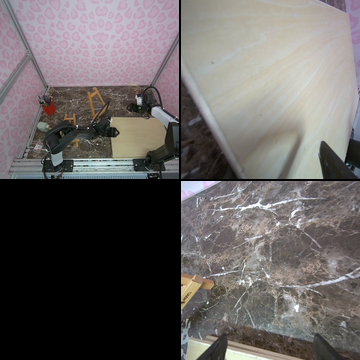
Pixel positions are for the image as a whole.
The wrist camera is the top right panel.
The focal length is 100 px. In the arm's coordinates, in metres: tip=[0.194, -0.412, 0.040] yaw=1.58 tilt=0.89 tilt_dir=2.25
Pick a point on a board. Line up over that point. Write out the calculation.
Board: pixel (268, 70)
Going straight down, the gripper lands at: (284, 145)
Offset right in the picture ≈ -0.023 m
Offset up in the picture ≈ 0.063 m
Picture right, in the arm's axes = (cos(yaw), sin(yaw)) = (cos(1.58), sin(1.58)) = (-0.009, 1.000)
Picture up, in the arm's axes = (-sin(yaw), cos(yaw)) = (-1.000, -0.009)
Move = offset right * picture right + offset up * picture up = -0.023 * (-0.009, 1.000) + 0.063 * (-1.000, -0.009) = (-0.063, -0.024) m
New position = tip + move = (0.194, -0.412) + (-0.063, -0.024) = (0.131, -0.436) m
Length of the move = sqrt((-0.063)^2 + (-0.024)^2) = 0.067 m
Already lined up (within 0.02 m)? 0.067 >= 0.02, so no
